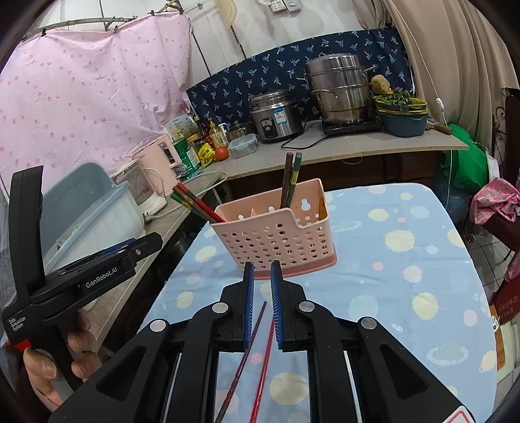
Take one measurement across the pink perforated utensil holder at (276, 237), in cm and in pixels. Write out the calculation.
True size ~ 17.8 cm
Edge pixels: (226, 248), (329, 220)
Size in the image = sqrt((329 - 226)**2 + (248 - 220)**2) = 107 px
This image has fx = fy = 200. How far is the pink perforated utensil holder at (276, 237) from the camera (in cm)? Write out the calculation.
Distance from the camera = focal length * true size / size in the image = 200 * 17.8 / 107 = 33.3 cm
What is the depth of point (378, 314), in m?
0.23
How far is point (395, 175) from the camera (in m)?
0.73
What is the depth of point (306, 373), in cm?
20.8
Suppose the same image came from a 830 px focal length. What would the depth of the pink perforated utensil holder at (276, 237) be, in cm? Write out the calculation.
Distance from the camera = focal length * true size / size in the image = 830 * 17.8 / 107 = 138.1 cm
